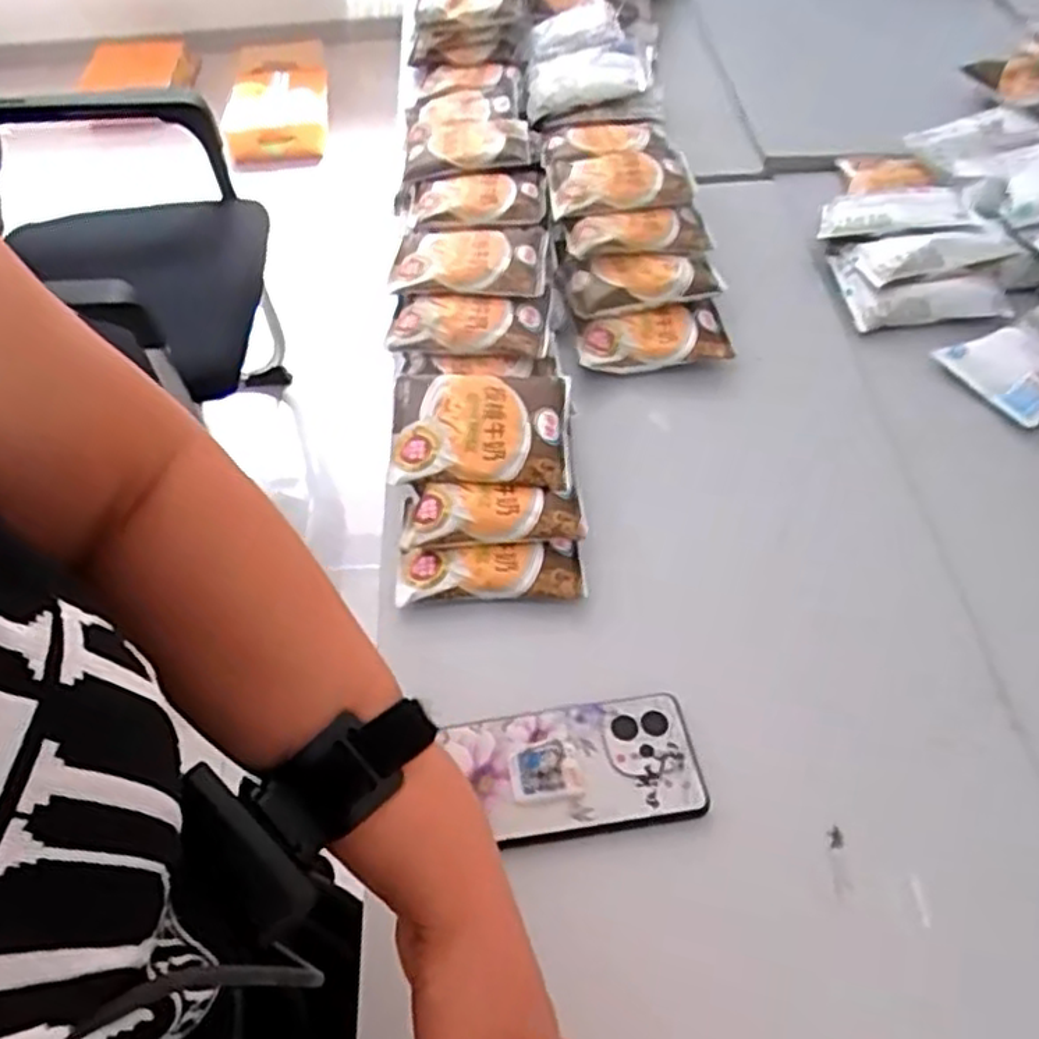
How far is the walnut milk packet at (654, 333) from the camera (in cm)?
73.4
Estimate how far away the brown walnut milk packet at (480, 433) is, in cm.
63.2
